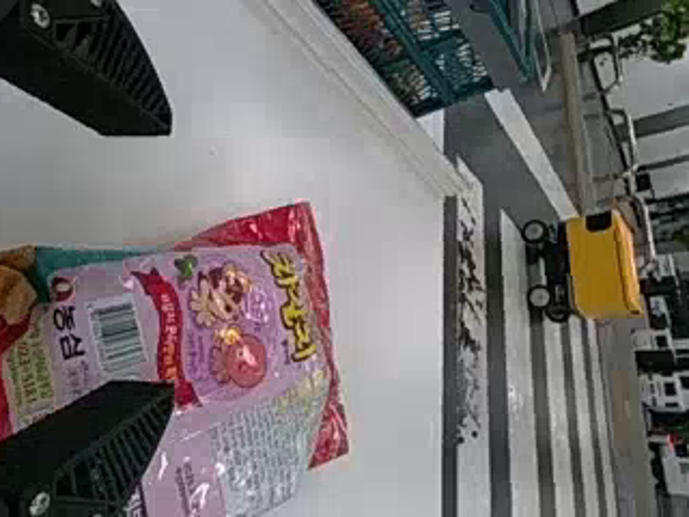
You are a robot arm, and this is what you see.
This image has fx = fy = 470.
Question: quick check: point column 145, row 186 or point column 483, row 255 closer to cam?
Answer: Point column 145, row 186, it seems.

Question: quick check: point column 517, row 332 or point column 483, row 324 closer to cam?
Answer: Point column 483, row 324, it seems.

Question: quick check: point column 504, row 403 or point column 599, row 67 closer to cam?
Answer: Point column 504, row 403, it seems.

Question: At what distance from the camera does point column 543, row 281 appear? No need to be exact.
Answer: I'd estimate 4.0 meters.

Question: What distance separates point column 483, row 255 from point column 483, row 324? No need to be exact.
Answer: Best guess: 0.4 meters.

